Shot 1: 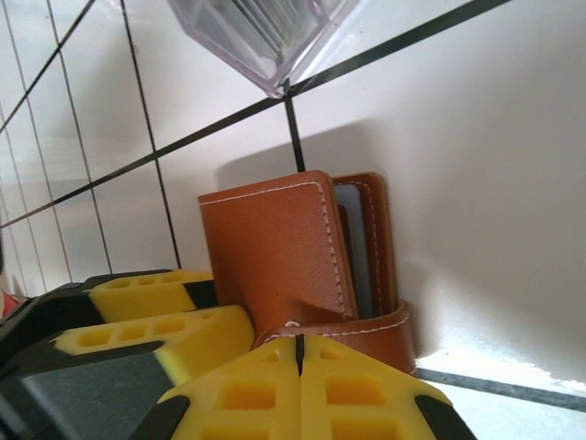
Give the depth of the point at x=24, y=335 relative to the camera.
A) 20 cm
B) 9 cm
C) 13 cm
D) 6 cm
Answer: C
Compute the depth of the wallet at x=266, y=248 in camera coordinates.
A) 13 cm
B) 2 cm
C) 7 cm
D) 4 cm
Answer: A
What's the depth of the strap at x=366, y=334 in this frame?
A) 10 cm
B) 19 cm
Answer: A
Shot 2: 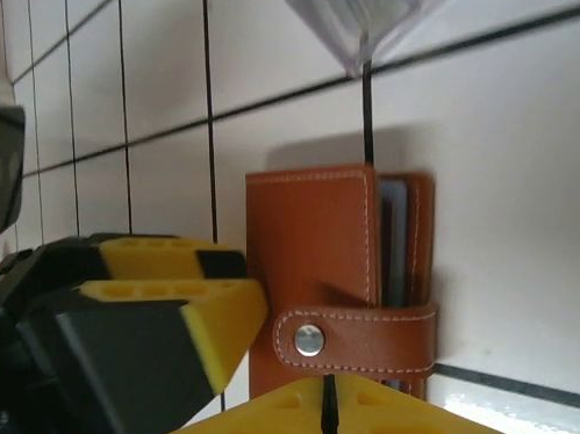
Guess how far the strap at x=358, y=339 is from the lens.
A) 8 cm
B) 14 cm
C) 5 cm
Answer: B
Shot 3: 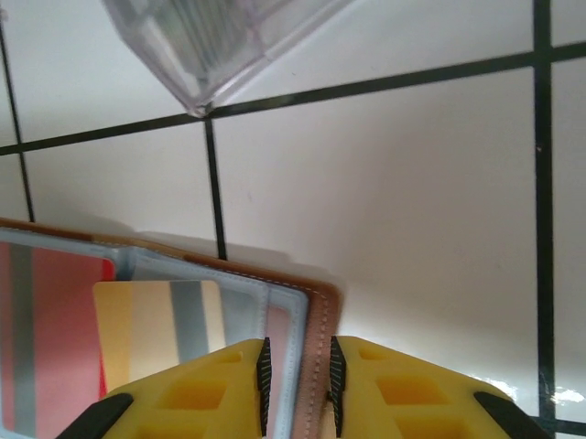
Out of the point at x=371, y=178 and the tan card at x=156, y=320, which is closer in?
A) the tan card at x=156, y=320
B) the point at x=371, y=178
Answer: B
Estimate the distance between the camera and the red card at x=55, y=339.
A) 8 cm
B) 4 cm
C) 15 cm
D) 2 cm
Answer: C
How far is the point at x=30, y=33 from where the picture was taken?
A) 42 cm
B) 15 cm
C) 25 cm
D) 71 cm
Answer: B
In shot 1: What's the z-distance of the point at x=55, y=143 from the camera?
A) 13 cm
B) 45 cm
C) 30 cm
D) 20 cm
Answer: C
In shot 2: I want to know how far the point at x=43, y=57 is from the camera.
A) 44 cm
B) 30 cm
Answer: A
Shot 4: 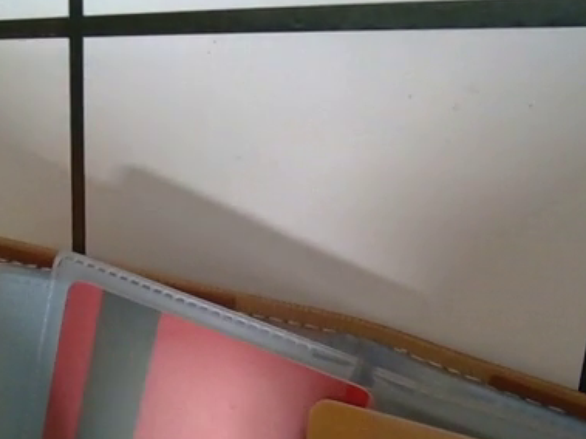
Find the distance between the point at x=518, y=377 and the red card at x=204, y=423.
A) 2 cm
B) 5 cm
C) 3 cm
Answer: B
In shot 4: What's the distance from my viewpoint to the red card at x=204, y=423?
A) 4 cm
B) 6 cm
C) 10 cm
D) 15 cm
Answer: C
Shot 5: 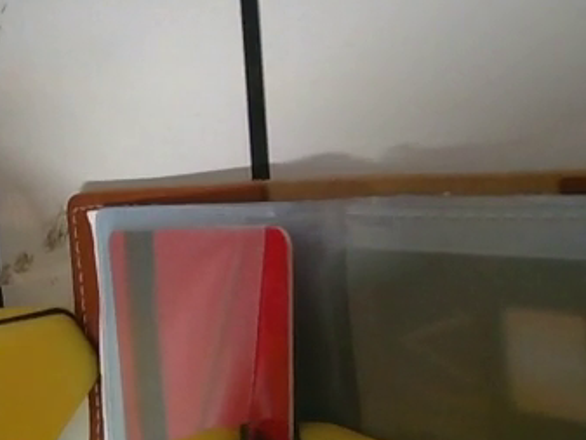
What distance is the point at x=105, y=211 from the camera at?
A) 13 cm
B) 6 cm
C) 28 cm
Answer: A
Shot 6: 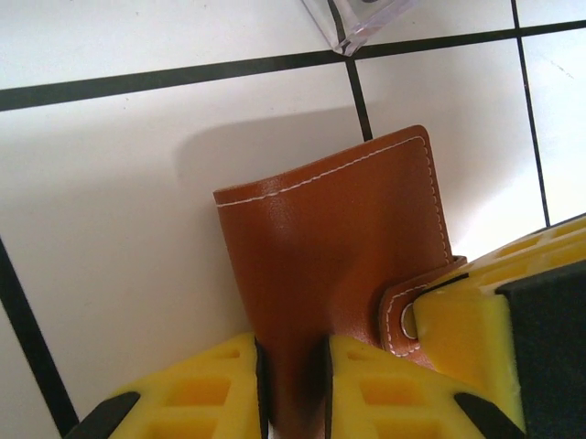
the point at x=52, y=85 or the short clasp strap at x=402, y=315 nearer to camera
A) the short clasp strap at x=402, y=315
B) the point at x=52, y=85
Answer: B
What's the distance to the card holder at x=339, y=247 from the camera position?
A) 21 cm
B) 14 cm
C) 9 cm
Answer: C
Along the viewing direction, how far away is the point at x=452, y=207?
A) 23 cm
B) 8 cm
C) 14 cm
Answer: C
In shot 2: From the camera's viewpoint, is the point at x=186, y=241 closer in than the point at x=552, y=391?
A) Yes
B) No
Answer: B
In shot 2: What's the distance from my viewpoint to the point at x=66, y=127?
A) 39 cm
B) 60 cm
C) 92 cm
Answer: A
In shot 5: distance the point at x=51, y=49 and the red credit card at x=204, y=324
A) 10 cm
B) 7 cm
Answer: B
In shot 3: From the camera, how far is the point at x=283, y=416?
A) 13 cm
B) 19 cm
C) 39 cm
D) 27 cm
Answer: A
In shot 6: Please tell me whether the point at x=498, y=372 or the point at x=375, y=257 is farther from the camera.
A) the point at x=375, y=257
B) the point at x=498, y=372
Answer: A
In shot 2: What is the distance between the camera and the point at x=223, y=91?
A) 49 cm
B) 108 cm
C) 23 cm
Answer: C
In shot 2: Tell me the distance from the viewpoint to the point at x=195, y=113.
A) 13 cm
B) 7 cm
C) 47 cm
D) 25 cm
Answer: D
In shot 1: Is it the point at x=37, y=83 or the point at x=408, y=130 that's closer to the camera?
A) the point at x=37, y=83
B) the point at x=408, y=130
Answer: B
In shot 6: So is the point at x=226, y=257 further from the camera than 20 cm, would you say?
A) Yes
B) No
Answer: B
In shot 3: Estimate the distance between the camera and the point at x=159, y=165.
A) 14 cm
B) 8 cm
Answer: A
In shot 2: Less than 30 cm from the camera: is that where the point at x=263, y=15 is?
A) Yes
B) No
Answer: A
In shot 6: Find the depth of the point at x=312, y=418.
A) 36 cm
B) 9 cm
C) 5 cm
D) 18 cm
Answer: B
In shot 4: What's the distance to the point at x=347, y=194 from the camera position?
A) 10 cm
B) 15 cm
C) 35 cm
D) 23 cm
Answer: A
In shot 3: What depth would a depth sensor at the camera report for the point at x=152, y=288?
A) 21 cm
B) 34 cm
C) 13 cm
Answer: C
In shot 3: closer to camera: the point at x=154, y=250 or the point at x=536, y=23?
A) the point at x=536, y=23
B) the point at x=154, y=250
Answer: A
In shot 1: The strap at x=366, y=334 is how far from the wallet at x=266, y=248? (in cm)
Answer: 4 cm
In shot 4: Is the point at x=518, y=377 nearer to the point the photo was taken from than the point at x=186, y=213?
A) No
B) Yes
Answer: B
